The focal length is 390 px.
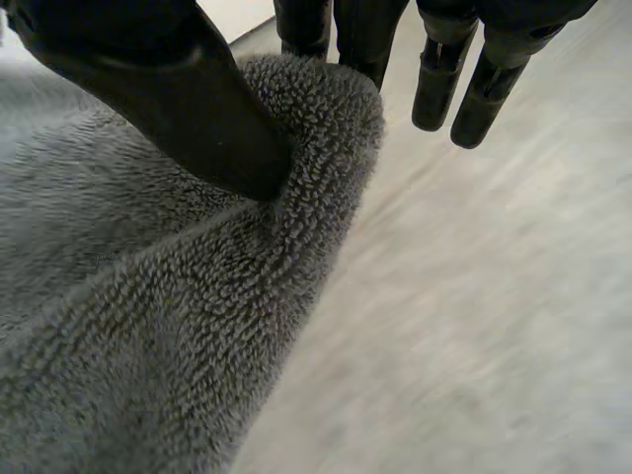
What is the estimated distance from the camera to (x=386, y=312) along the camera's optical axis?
1.923ft

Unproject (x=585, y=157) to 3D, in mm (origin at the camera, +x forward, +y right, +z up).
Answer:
(603, 426, 119)

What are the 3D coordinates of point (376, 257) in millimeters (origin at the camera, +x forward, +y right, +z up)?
(605, 100, -36)

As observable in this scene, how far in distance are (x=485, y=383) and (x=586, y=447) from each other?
13.9cm

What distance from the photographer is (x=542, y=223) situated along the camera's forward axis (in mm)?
594

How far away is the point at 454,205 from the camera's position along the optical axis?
0.610 m

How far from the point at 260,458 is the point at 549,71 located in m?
0.768

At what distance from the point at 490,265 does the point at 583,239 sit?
0.142 metres

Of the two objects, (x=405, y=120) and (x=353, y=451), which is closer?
(x=353, y=451)

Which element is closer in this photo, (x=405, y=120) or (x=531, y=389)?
(x=531, y=389)

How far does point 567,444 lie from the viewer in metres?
0.507

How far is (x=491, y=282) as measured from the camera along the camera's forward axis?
580mm

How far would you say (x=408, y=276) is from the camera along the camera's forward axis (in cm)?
59.0

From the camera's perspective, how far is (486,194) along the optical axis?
609 mm

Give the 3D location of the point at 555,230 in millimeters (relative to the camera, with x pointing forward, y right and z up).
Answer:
(588, 370, 5)

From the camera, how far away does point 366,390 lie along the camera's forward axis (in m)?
0.567

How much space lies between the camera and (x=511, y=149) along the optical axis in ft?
2.046

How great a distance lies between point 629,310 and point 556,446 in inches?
8.36

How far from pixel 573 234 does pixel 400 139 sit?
301mm

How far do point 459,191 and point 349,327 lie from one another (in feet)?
0.906
